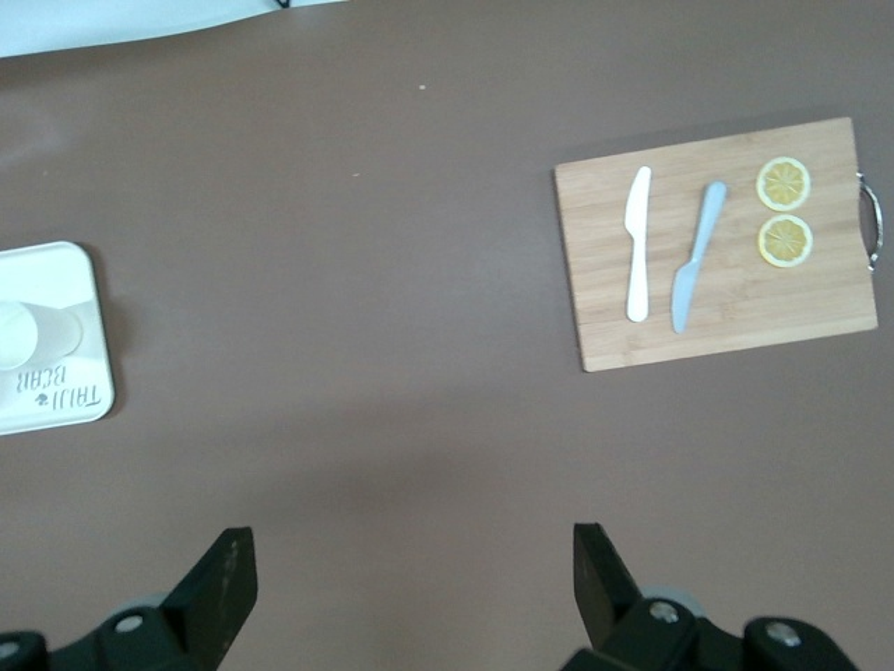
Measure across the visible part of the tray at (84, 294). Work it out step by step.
True span: about 22.1 cm
Edges: (32, 247), (59, 425)
Span in pixels = sqrt((59 - 32)^2 + (425 - 247)^2) = 180 px
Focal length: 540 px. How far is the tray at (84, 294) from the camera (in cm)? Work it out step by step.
Depth = focal length * true span / span in pixels = 540 * 22.1 / 180 = 66.3 cm
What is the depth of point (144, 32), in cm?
63.3
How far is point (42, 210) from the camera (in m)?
0.656
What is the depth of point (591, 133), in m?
0.621
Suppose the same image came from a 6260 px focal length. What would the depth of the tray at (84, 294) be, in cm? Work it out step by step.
Depth = focal length * true span / span in pixels = 6260 * 22.1 / 180 = 768.6 cm
